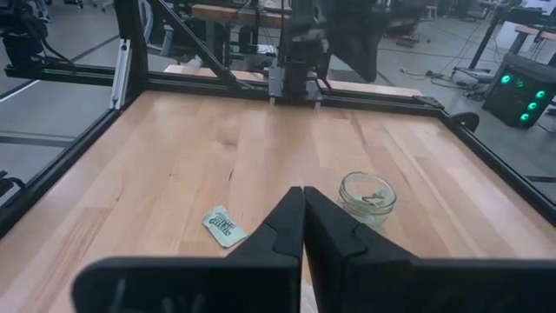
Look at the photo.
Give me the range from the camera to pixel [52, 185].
0.38 m
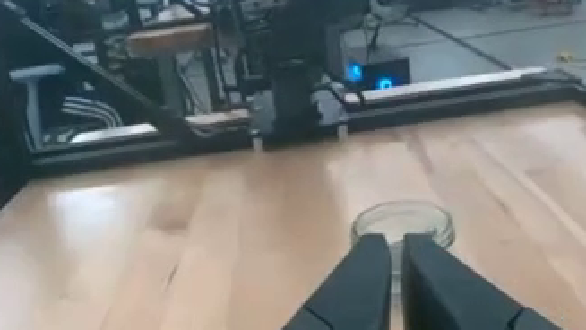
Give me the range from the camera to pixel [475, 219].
0.49 m
